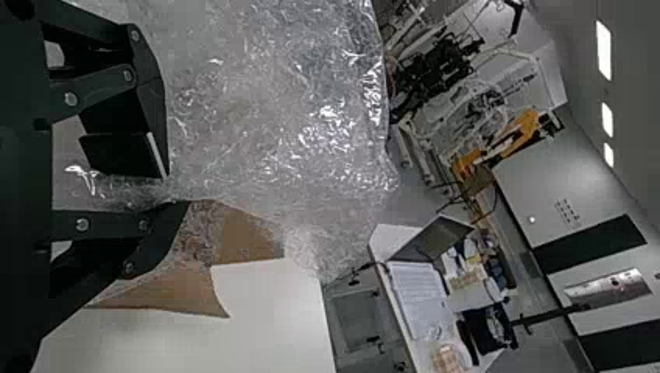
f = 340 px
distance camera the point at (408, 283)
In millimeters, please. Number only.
1105
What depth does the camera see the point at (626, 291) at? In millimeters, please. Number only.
7440
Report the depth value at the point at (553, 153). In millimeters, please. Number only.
8773
